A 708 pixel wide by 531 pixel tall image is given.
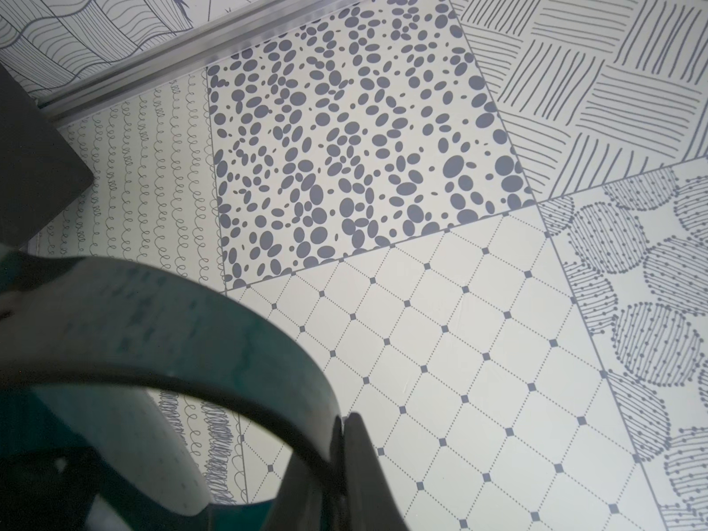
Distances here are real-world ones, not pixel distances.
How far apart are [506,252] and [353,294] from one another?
0.503 feet

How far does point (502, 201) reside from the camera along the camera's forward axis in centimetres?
31.0

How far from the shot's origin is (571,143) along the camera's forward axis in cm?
31.2

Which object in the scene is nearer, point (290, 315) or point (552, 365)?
point (552, 365)

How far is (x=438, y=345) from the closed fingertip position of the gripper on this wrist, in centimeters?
21.7

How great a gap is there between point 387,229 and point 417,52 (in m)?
0.214

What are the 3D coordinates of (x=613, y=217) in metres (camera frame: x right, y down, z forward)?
(0.235, -0.041, 0.291)

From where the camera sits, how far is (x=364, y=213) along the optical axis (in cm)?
33.2

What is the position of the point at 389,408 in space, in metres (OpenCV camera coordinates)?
(0.033, 0.126, 0.290)

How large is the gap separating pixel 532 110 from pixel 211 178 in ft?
1.250

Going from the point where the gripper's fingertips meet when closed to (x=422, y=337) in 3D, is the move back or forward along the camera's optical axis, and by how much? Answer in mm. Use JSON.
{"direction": "forward", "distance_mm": 201}

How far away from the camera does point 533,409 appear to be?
0.891ft

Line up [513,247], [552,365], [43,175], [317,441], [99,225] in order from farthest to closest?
[99,225], [43,175], [513,247], [552,365], [317,441]

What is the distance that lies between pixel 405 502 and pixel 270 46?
20.93 inches

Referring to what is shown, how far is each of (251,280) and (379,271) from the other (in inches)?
5.87

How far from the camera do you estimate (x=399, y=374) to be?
29.4 cm

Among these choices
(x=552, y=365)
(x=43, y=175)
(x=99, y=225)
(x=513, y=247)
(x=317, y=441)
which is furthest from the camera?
(x=99, y=225)

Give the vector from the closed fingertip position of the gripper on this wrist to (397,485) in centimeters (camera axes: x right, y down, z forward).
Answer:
(4.6, 13.6, 18.1)

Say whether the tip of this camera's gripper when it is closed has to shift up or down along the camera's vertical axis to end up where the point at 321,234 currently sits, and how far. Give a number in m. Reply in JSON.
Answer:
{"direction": "up", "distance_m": 0.082}

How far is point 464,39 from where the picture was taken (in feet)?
1.176

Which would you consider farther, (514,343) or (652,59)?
(652,59)

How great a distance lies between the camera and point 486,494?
0.871 feet

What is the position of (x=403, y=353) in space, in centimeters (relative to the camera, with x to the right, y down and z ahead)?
(4.7, 8.0, 29.7)

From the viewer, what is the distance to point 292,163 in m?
0.360

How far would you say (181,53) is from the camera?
0.400 m

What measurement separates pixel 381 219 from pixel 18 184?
16.39 inches

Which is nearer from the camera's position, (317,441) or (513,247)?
(317,441)
